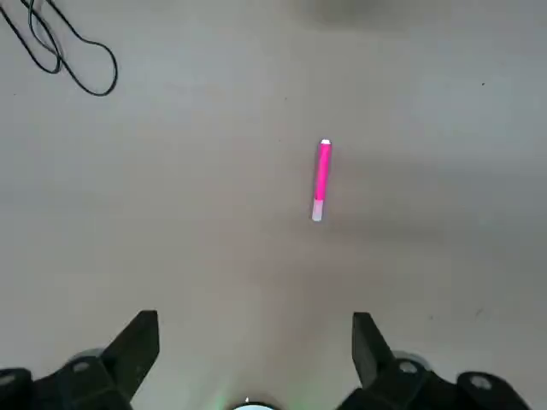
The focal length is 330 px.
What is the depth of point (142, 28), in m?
0.490
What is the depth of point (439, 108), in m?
0.508
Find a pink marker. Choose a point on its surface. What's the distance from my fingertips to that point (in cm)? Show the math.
Where the fingertips would meet: pixel (257, 317), depth ≈ 15.6 cm
Pink marker: pixel (326, 147), depth ≈ 51.8 cm
Forward = object depth − fingertip depth = 51.8 − 15.6 = 36.2 cm
Right of the fingertips ≈ 8.8 cm
Down from the fingertips ≈ -14.8 cm
Straight-line distance = √(forward² + right² + down²) = √(36.2² + 8.8² + (-14.8)²) = 40.1 cm
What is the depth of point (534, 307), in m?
0.595
